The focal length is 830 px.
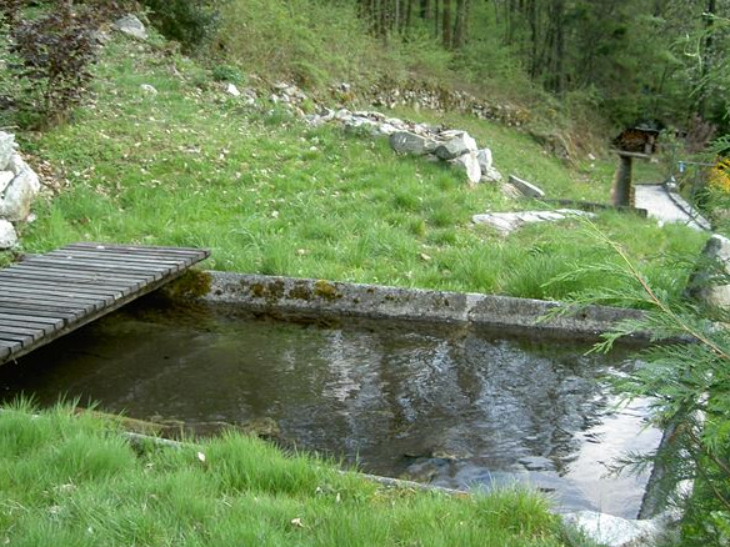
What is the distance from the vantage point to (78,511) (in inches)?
129

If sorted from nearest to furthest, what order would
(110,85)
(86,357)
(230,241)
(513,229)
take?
(86,357) → (230,241) → (513,229) → (110,85)

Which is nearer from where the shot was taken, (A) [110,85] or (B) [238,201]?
(B) [238,201]

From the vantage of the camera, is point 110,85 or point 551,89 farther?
point 551,89

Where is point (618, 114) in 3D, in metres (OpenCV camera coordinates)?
(9.66, -6.08, 31.65)

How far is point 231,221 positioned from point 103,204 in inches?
55.6

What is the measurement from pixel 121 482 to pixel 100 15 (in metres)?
9.56

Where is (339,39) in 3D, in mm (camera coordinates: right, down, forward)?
(-687, -6292, 22325)

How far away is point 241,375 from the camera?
232 inches

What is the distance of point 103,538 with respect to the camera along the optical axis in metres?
3.10

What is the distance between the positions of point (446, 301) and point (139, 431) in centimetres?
324

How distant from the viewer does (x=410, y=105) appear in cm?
2422

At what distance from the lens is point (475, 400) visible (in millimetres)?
5464

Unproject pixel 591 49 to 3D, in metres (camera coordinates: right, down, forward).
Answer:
(8.61, -8.51, 31.48)

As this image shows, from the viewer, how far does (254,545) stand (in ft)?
9.81

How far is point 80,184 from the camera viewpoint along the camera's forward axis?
938cm

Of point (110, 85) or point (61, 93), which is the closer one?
point (61, 93)

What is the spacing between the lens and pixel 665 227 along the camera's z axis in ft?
36.1

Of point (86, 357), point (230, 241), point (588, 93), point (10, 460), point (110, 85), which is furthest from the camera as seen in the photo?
point (588, 93)

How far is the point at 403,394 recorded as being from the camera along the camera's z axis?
18.2 ft

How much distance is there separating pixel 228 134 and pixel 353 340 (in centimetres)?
588

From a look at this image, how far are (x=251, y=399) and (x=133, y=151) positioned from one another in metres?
5.78

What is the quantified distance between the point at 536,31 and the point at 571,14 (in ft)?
6.16
